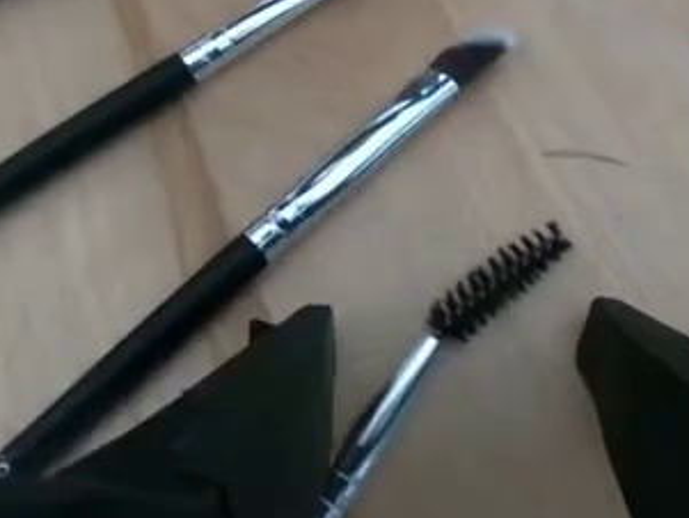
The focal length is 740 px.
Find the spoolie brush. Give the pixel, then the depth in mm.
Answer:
(442, 335), 97 mm

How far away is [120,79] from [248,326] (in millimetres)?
39

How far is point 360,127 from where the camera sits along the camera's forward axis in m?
0.101

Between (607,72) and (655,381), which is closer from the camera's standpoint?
(655,381)

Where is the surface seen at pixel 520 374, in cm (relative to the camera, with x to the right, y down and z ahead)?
(2.3, 1.5, 9.6)

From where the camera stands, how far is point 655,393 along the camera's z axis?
0.266ft

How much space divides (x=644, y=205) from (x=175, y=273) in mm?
64

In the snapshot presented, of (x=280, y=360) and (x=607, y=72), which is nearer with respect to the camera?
(x=280, y=360)

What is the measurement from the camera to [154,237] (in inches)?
3.90

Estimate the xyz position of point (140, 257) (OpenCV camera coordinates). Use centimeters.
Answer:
(-2.7, 0.0, 9.9)

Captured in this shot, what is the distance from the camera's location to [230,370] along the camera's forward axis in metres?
0.079

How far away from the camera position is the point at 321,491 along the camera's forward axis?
93 millimetres

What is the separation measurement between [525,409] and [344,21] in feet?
0.194

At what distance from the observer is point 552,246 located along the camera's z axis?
98 mm

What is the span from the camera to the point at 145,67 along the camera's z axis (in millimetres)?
104

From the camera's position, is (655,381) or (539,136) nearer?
(655,381)

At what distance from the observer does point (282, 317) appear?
97mm

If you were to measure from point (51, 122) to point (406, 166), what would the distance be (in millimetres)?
49
